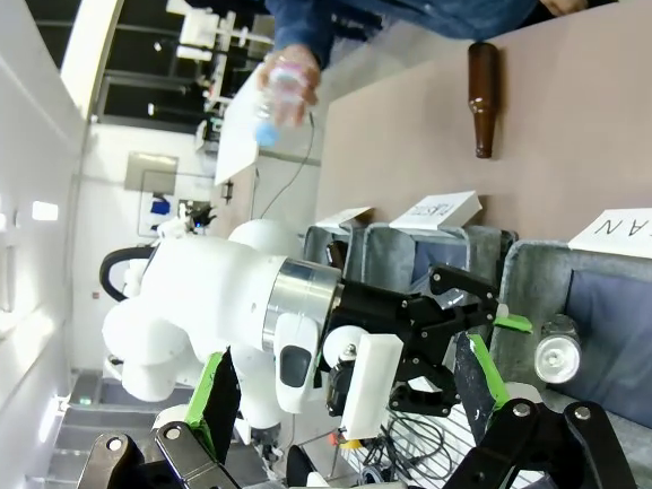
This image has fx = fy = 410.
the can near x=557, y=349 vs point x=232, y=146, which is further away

point x=232, y=146

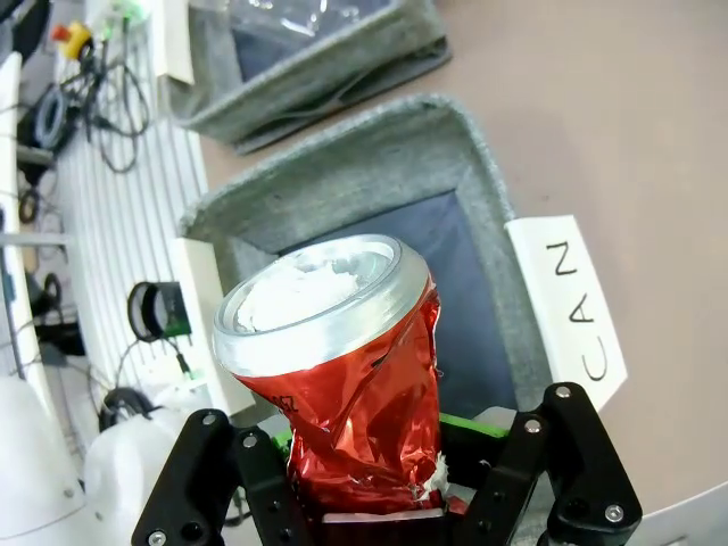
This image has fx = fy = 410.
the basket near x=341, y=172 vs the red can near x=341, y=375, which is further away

the basket

